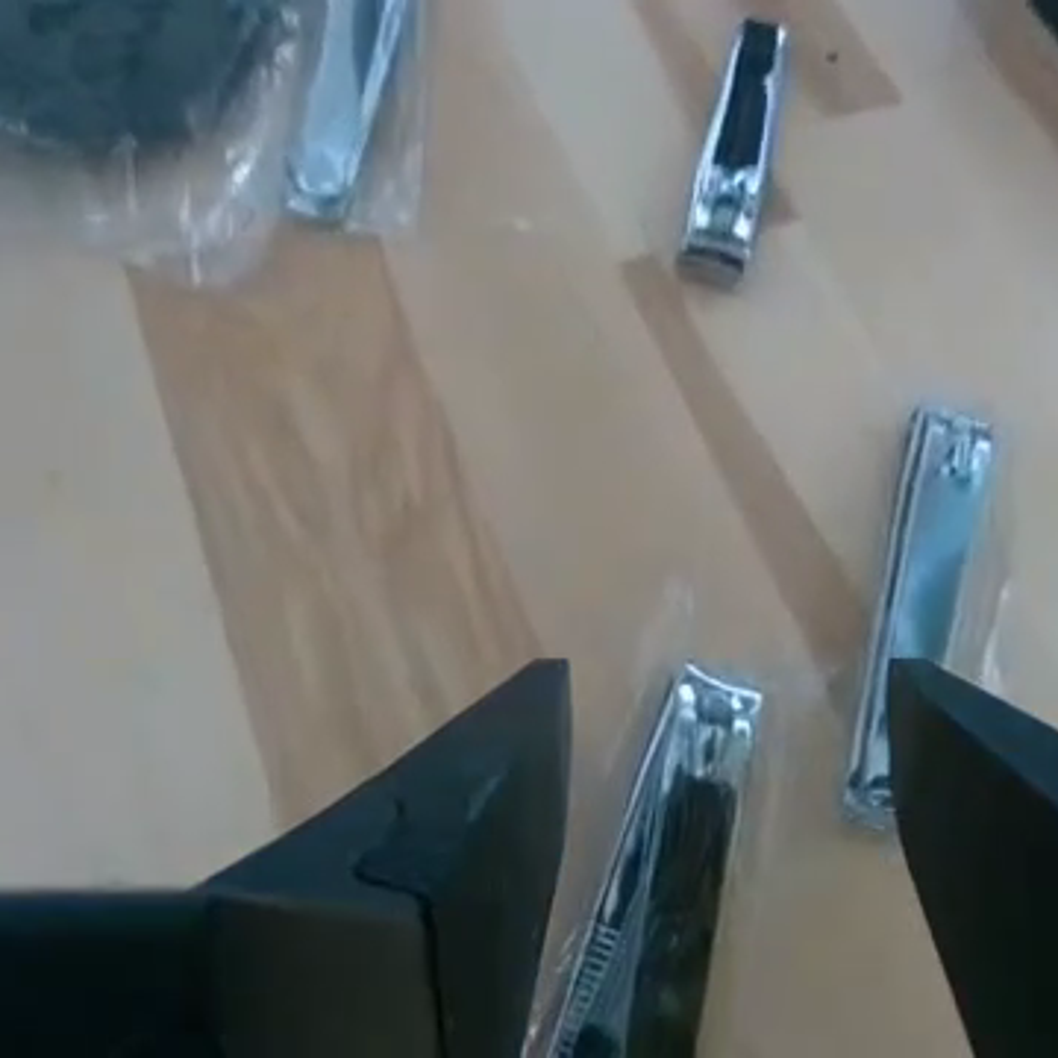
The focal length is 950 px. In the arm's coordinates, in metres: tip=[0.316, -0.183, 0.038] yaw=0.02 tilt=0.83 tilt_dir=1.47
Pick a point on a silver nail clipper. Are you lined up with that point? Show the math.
Silver nail clipper: at (639, 971)
Going straight down, the gripper lands at: (685, 786)
Offset right in the picture: about -0.007 m
Offset up in the picture: about -0.027 m
Picture right, in the arm's axes = (cos(yaw), sin(yaw)) = (cos(0.02), sin(0.02)) = (1.000, 0.020)
Picture up, in the arm's axes = (-sin(yaw), cos(yaw)) = (-0.020, 1.000)
Move = offset right * picture right + offset up * picture up = -0.007 * (1.000, 0.020) + (-0.027) * (-0.020, 1.000) = (-0.006, -0.027) m
New position = tip + move = (0.316, -0.183) + (-0.006, -0.027) = (0.310, -0.210) m
Distance to move = sqrt((-0.006)^2 + (-0.027)^2) = 0.028 m
Lined up (within 0.02 m)? 0.028 >= 0.02, so no
